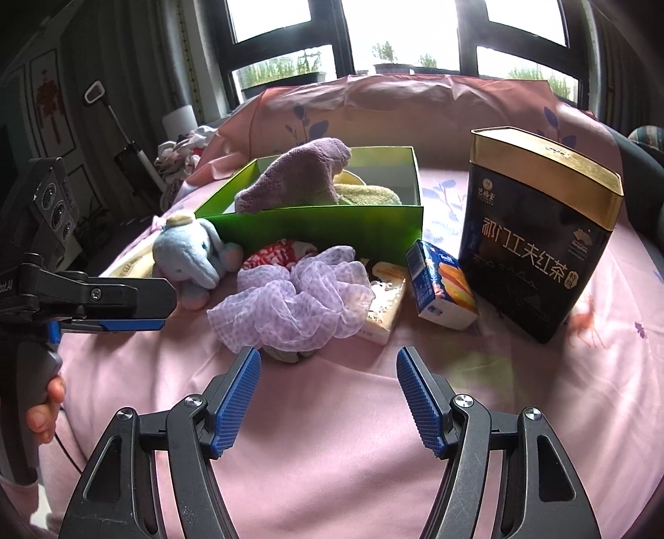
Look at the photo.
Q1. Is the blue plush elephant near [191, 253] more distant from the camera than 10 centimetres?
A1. yes

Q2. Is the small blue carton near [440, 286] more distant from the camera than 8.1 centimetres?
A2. yes

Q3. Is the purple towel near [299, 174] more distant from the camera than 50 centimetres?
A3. no

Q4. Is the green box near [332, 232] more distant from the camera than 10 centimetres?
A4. yes

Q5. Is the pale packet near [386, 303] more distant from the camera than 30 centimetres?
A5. no

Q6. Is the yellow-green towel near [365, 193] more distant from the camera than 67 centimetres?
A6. no

